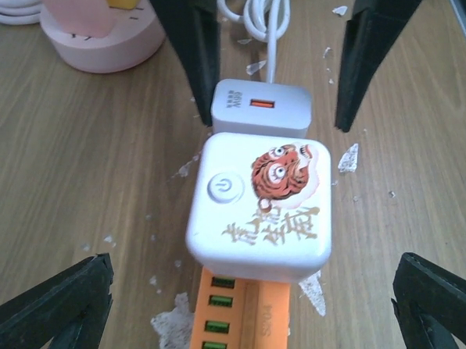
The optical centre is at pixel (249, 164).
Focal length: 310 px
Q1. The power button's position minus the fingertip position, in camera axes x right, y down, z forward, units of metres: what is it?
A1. [-0.011, -0.026, 0.029]

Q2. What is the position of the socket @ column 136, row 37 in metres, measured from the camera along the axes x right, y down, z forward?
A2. [-0.093, -0.106, 0.252]

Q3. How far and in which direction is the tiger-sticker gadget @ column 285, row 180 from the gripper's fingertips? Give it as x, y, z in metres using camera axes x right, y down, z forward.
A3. [0.014, -0.028, 0.031]

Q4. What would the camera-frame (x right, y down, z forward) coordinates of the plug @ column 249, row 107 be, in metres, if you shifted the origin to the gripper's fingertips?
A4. [-0.001, -0.063, 0.058]

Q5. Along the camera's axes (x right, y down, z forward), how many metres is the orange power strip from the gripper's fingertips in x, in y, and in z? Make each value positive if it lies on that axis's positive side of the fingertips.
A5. [-0.005, 0.043, 0.063]

